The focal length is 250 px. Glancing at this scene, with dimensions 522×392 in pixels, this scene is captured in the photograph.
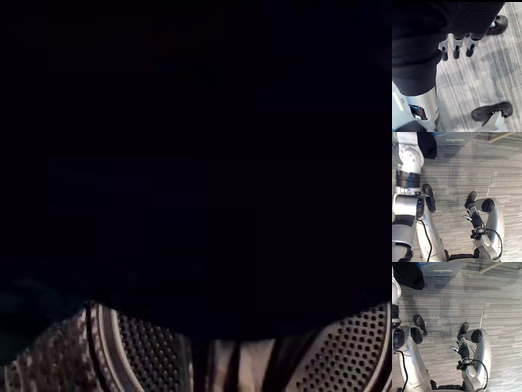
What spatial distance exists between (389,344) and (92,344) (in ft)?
1.605

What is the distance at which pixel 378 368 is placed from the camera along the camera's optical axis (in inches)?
14.31

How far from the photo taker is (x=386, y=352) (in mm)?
368

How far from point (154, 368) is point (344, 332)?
326 mm

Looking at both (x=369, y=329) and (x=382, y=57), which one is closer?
(x=382, y=57)

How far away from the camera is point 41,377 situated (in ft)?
1.141

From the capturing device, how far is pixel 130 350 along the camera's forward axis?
433 mm

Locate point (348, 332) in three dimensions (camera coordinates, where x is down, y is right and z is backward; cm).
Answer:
(22.5, 25.6, -39.1)

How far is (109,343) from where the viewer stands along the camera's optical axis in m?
0.436

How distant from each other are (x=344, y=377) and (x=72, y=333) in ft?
1.451

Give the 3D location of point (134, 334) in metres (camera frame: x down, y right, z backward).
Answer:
(0.246, -0.107, -0.443)

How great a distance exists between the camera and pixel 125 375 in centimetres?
41.8

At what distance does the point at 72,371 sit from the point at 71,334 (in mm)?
53

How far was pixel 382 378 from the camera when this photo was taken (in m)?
0.359

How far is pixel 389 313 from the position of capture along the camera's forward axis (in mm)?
380

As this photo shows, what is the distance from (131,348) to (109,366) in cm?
4.2

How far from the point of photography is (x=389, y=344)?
1.215 feet

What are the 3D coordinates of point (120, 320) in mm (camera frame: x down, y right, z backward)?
(223, -133, -451)

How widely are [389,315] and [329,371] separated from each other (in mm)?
134
